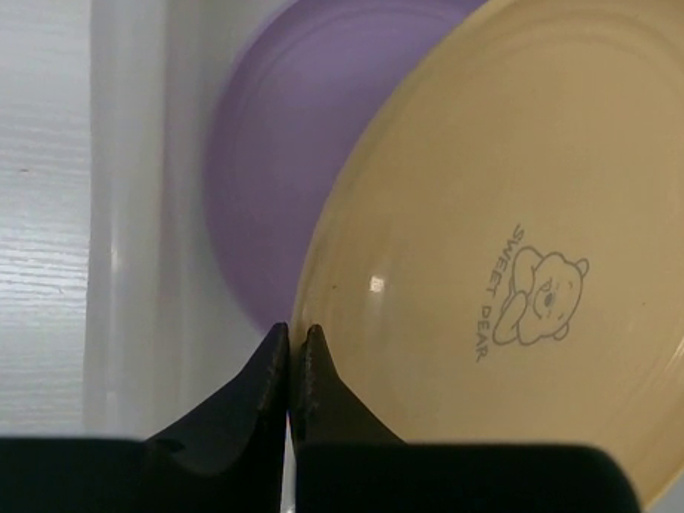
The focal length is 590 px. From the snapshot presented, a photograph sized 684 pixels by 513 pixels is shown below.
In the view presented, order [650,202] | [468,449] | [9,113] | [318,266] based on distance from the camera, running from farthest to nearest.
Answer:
[9,113]
[650,202]
[318,266]
[468,449]

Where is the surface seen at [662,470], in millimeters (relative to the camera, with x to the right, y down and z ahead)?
(122, 81, 222)

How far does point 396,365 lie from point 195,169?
13.0cm

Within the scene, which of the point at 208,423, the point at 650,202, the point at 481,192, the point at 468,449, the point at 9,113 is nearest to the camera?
the point at 468,449

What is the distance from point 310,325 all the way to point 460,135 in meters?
0.065

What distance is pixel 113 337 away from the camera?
5.98 inches

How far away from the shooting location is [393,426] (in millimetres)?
178

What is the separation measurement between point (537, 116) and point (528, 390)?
0.309 ft

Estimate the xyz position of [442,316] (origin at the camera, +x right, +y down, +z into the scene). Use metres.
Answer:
(0.031, 0.018, 0.179)

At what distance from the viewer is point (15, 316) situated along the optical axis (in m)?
0.253

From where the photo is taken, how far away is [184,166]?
9.87 inches

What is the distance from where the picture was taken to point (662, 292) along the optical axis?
217mm

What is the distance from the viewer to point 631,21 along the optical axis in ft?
0.532

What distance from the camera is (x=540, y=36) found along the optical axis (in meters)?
0.154

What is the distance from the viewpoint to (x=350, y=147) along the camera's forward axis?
0.288 metres

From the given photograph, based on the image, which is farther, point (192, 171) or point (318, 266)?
point (192, 171)

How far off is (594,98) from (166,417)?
8.75 inches

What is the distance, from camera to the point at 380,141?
146mm

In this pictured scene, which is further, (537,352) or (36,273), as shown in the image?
(36,273)

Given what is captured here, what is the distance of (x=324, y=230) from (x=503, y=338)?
83mm

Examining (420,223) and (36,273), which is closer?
(420,223)

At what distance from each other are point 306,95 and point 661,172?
15.5cm

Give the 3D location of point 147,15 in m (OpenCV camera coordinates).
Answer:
(-0.051, -0.063, 0.150)
